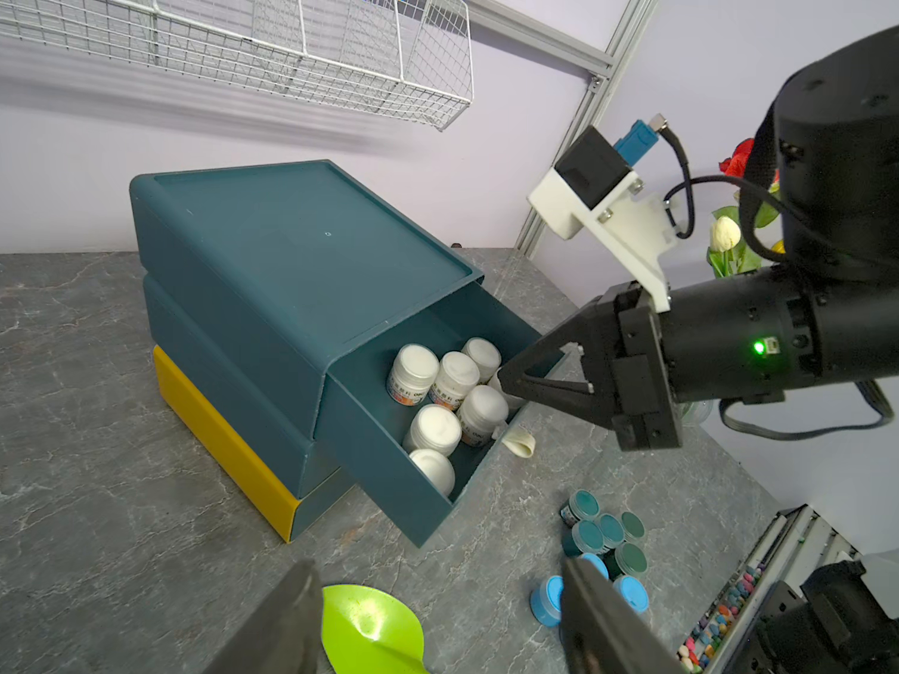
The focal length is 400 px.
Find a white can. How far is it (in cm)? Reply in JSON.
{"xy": [414, 366], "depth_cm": 30.5}
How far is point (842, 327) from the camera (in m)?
0.16
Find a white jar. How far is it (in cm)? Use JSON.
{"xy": [433, 433], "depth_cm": 27.5}
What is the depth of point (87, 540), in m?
0.32
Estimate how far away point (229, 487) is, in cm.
37.9
